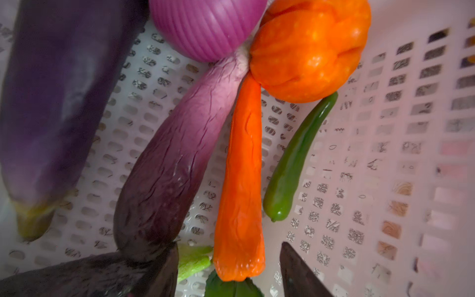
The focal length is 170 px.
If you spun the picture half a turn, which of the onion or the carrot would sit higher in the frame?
the carrot
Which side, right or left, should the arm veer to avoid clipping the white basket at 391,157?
left
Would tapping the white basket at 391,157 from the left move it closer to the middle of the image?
no
